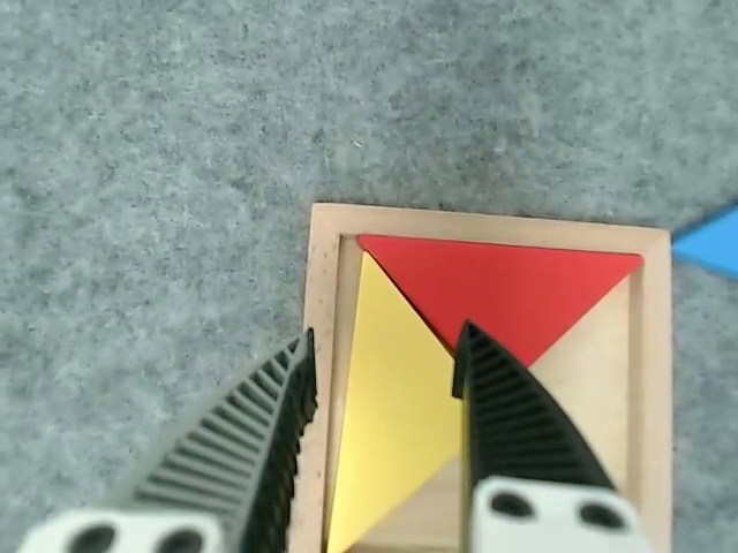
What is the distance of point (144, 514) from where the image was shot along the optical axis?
74mm

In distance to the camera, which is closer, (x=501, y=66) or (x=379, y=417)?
(x=379, y=417)

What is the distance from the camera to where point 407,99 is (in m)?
0.185

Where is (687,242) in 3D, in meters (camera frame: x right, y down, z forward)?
(0.111, -0.012, 0.181)

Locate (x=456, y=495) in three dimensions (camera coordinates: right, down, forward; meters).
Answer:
(0.029, 0.071, 0.171)

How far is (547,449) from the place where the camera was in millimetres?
87

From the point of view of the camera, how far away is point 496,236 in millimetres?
174

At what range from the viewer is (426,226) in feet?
0.567

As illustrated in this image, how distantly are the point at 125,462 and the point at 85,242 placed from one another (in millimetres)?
72

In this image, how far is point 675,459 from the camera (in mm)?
182

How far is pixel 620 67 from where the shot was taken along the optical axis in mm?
194

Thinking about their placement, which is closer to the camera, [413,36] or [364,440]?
[364,440]

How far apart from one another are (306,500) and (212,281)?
7.6 centimetres

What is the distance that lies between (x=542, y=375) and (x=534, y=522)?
0.368 ft

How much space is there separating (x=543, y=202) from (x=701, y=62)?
0.085 metres

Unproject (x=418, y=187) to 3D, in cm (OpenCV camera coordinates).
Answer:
(1.8, -3.2, 18.2)

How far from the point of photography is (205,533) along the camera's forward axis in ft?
0.231

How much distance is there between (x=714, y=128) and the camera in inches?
7.67

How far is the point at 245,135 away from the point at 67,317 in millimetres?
83

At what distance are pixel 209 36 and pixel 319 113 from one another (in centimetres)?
4.6
